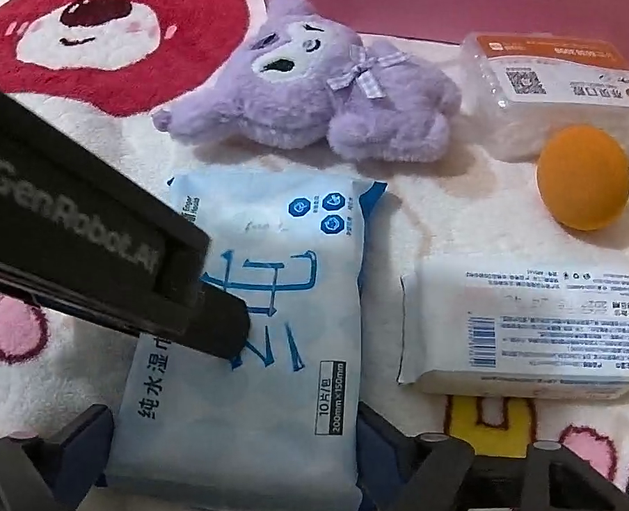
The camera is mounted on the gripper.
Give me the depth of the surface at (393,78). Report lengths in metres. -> 0.195 metres or so.
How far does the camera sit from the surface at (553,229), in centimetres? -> It's roughly 19.0 centimetres from the lens.
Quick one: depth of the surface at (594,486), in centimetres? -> The depth is 7.4 centimetres.
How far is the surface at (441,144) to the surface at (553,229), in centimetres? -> Somewhere around 5.5 centimetres.
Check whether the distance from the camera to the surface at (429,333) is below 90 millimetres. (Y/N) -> N
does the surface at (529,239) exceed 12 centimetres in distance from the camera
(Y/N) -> Y
